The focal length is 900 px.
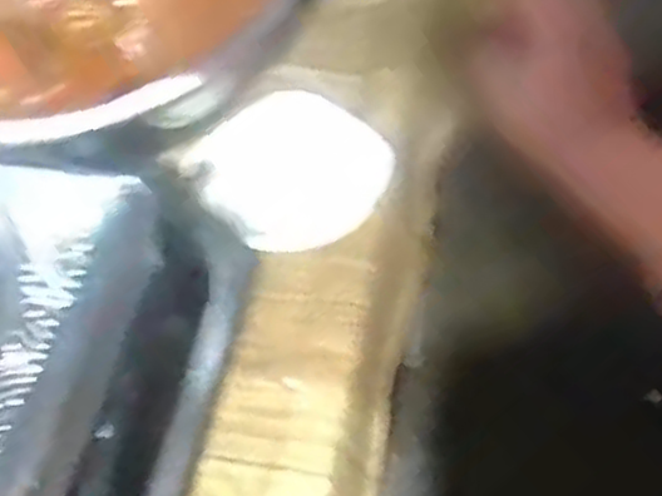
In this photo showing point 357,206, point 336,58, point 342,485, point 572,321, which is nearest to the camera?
point 342,485

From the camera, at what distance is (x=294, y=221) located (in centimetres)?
54.4

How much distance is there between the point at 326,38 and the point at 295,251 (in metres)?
0.215

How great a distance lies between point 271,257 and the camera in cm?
53.6

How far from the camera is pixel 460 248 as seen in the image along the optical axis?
4.251 ft

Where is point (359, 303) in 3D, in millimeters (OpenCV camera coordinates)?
(16, 32, 528)

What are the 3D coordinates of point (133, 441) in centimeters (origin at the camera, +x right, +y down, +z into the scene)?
(-9.3, 9.1, 43.2)

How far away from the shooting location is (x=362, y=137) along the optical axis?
562 mm

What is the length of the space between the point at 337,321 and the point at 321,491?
9.8 centimetres

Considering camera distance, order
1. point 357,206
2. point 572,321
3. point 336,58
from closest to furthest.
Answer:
1. point 357,206
2. point 336,58
3. point 572,321

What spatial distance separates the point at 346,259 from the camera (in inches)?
21.06

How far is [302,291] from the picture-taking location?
52.8 cm

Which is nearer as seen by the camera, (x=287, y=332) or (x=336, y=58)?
(x=287, y=332)

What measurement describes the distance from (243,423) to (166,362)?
0.186ft

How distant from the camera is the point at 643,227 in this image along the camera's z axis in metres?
0.472

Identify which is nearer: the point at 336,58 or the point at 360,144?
the point at 360,144

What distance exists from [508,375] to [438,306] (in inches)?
5.45

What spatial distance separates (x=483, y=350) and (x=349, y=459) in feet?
2.863

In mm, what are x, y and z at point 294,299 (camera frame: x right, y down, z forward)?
(-22, 30, 526)

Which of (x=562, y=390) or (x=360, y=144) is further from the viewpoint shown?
(x=562, y=390)

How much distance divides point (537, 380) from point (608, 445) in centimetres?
12.7

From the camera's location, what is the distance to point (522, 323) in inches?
51.42

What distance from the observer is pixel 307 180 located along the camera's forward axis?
0.553 metres
